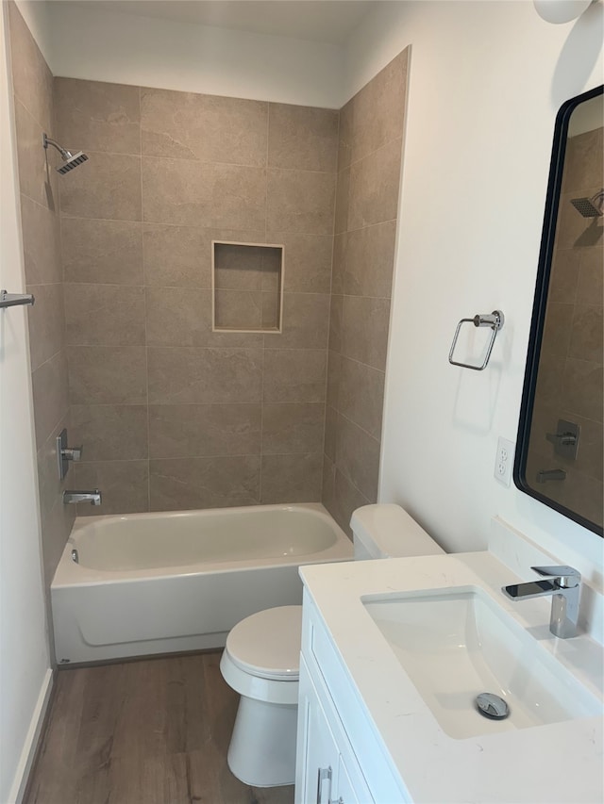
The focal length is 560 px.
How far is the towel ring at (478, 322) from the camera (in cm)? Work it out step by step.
Edges: (495, 310), (474, 371)
True span ~ 17.2 cm
Apparent span = sqrt((495 - 474)**2 + (371 - 310)**2) = 65 px
Depth = focal length * true span / apparent span = 560 * 17.2 / 65 = 148.2 cm
